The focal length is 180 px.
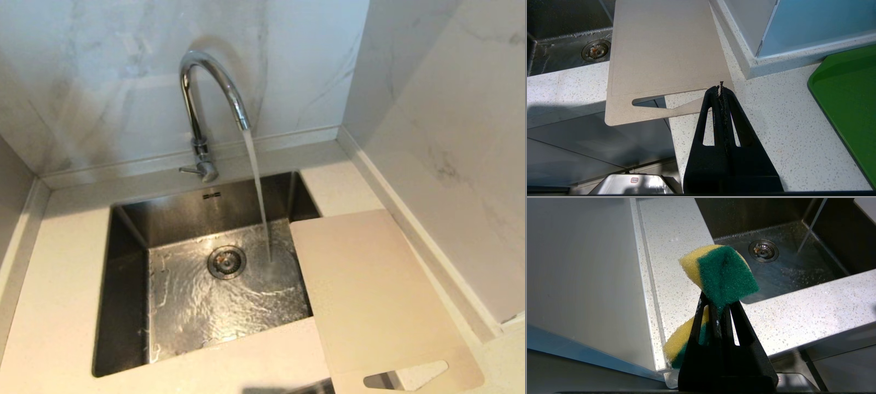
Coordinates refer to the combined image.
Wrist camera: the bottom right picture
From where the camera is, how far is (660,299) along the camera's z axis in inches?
13.65

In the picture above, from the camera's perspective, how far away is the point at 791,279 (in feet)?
2.036

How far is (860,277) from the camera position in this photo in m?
0.361

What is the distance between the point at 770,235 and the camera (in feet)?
2.355

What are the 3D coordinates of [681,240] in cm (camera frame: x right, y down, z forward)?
(-4.5, -13.0, 39.8)

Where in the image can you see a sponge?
[718, 271]

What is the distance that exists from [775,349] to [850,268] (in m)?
0.521

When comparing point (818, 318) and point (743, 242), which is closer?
point (818, 318)

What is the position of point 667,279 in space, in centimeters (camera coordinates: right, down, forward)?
(-6.9, -4.0, 36.5)

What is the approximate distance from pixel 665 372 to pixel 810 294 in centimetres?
30.4

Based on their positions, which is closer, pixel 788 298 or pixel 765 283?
pixel 788 298

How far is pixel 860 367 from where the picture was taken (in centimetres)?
66.7

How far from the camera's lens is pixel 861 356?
2.119 feet

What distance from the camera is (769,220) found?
70.8 cm

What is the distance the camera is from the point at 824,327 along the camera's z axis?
0.315m

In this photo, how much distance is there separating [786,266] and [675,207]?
0.442m

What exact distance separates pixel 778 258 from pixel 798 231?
0.177 meters

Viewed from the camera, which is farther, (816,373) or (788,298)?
(816,373)
